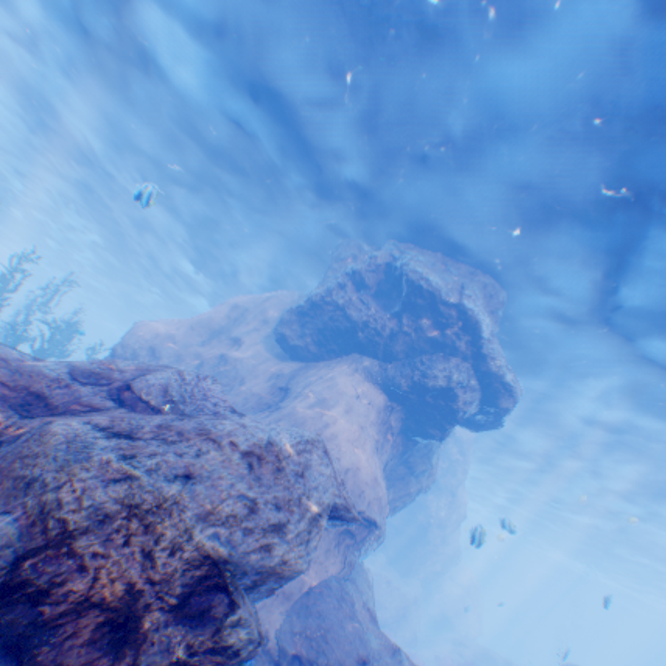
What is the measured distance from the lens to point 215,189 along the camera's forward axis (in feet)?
61.9

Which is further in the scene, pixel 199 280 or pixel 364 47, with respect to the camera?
pixel 199 280

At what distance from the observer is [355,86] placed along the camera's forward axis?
11.5 meters

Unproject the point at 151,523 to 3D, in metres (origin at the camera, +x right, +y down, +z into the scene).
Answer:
(-1.39, 1.48, 3.78)

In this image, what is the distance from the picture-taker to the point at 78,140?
21355 millimetres

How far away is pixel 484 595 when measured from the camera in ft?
187

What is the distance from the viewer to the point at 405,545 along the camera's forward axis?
91.5ft

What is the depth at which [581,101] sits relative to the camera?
9.00 metres

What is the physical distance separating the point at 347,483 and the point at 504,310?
8.22 meters

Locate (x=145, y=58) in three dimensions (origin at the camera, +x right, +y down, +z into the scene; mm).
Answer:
(-4858, -7082, 14597)

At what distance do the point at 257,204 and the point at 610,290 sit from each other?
461 inches

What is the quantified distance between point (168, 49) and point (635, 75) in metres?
10.9

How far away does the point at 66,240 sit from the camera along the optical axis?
36749 millimetres

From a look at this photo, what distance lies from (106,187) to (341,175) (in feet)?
47.3

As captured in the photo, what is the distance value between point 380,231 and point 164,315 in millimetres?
31066

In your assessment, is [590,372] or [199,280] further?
[199,280]

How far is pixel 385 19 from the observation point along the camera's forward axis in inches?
386

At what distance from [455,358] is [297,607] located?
720 cm

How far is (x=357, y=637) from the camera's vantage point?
8.33m

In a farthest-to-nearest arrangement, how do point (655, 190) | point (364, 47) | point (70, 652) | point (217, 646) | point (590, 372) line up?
point (590, 372)
point (364, 47)
point (655, 190)
point (217, 646)
point (70, 652)

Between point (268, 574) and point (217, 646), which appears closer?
point (217, 646)

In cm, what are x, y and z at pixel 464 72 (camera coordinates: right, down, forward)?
(248, -475, 978)

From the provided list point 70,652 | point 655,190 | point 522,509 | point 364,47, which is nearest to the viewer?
point 70,652
